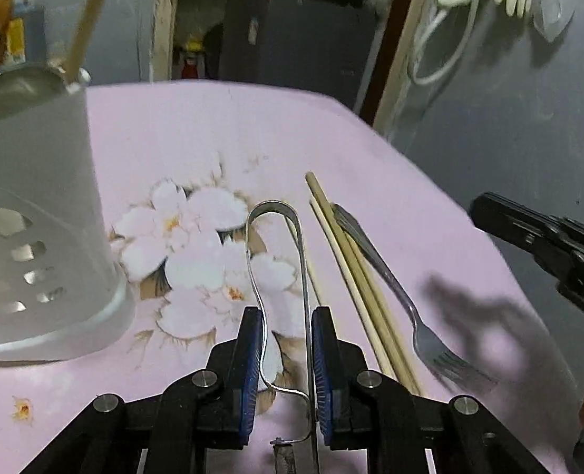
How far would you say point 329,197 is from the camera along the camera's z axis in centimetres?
27.9

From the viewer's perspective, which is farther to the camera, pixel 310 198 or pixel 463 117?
pixel 463 117

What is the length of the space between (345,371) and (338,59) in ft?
4.320

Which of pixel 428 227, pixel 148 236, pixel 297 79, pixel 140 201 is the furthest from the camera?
pixel 297 79

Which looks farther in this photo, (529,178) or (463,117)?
(463,117)

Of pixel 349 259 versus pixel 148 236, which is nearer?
pixel 148 236

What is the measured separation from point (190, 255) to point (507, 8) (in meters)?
0.874

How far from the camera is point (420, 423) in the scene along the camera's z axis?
66 millimetres

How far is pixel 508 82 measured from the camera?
659 millimetres

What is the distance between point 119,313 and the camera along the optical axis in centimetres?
14.9

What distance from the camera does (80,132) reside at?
92mm

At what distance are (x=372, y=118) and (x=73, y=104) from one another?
1.087 m

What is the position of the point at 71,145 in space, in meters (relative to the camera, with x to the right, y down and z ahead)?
(-0.075, -0.031, 0.088)

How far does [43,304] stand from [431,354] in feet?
0.707

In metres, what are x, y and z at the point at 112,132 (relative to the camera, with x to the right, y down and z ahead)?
(-0.187, -0.109, 0.288)

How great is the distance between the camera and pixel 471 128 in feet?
2.677

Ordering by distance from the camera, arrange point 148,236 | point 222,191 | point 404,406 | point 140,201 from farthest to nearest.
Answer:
point 222,191 → point 140,201 → point 148,236 → point 404,406

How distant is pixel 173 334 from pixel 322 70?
1.244 metres

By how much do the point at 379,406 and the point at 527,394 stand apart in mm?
190

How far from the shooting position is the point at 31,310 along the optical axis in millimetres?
106

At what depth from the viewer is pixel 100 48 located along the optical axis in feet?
1.755

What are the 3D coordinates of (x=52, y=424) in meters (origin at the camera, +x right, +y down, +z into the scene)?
(-0.116, 0.093, 0.105)

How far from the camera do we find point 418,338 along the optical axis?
0.624 feet
